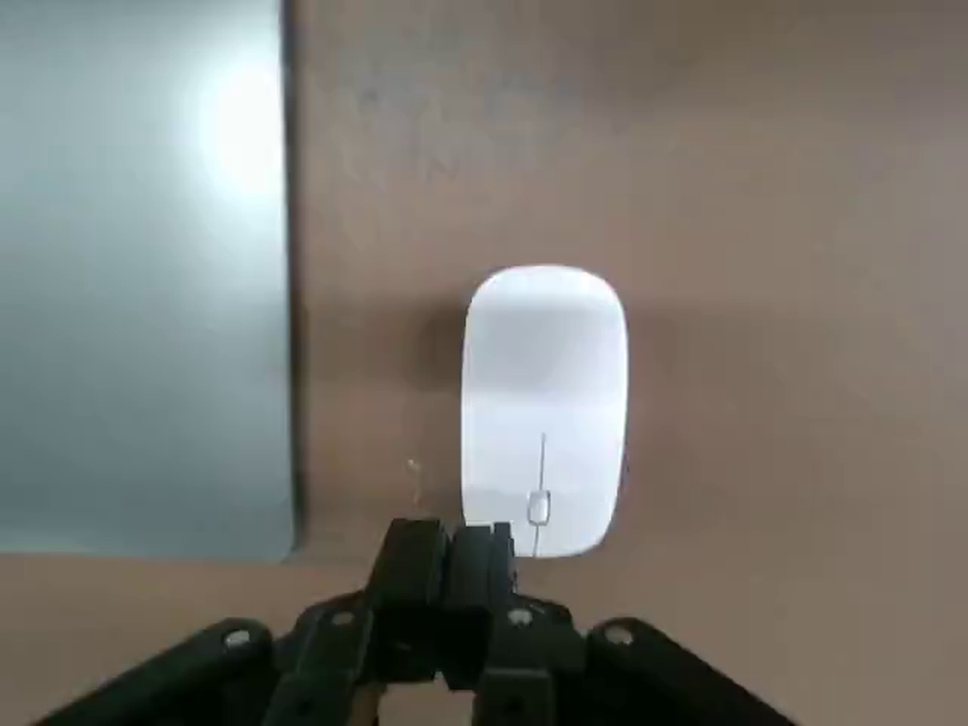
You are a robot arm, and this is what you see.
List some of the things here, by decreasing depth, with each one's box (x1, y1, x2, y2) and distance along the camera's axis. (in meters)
white computer mouse: [461, 265, 628, 557], 0.211 m
silver laptop: [0, 0, 293, 560], 0.208 m

